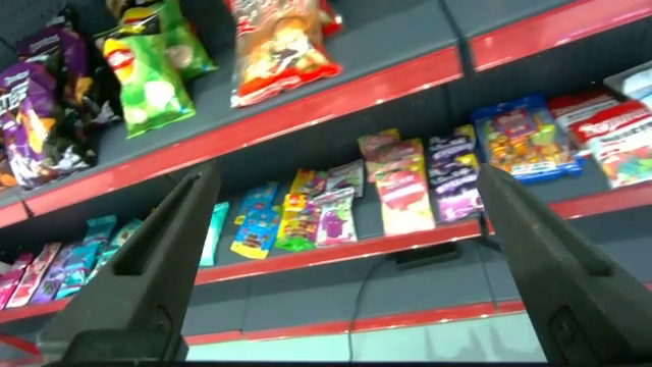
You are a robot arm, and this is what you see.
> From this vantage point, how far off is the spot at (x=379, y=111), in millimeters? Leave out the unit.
860
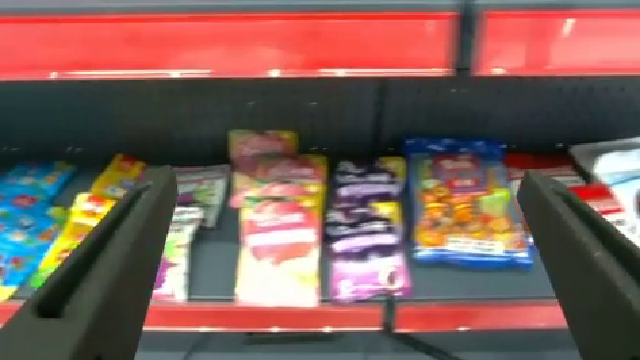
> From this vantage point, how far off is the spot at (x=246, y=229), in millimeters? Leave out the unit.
638
